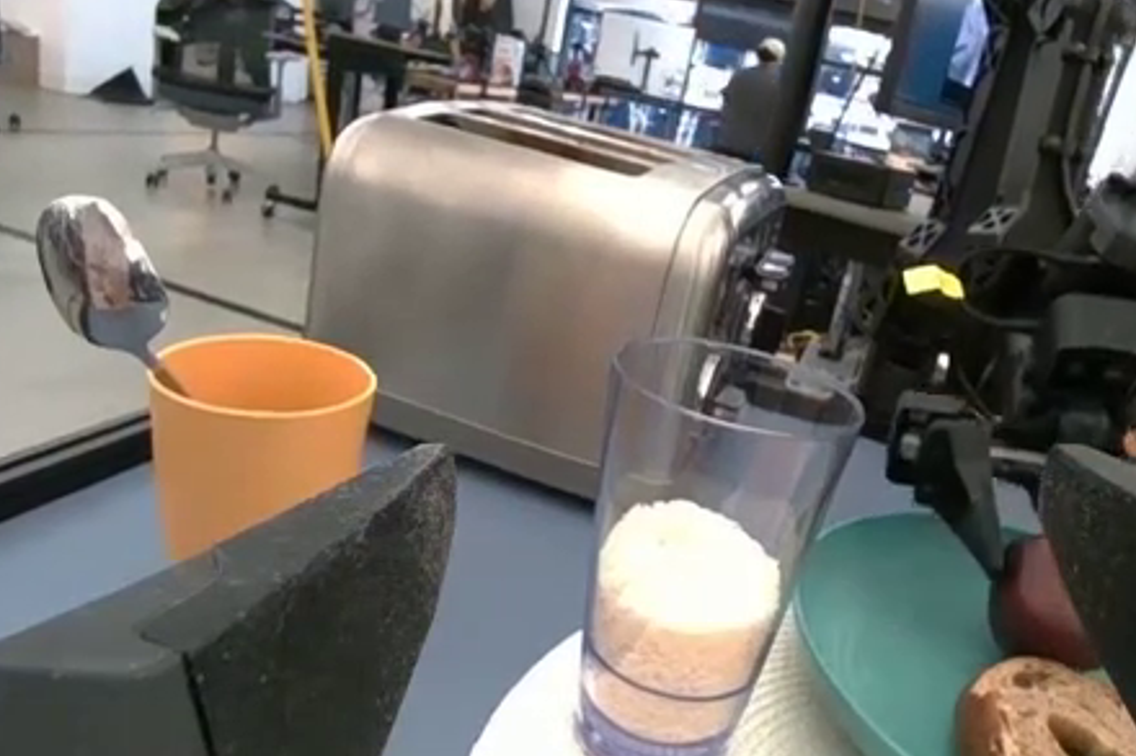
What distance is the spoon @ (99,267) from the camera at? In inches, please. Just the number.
10.9
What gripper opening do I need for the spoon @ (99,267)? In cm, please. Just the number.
3.5
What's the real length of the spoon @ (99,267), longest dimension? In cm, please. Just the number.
6.7
